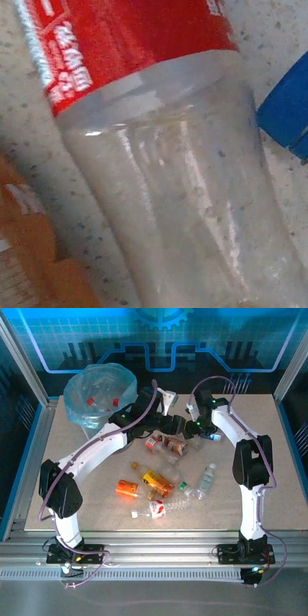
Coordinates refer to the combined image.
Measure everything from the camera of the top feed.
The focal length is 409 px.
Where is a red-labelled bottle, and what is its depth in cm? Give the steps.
Position in the image: (177, 210)
Edges: (106, 216), (265, 159)
Size in the image = sqrt((265 - 106)^2 + (216 - 159)^2) = 169 px
True size: about 5.0 cm
Depth = focal length * true size / size in the image = 409 * 5.0 / 169 = 12.1 cm
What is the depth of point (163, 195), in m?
0.115
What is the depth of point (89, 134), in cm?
11.3
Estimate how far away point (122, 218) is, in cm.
12.0
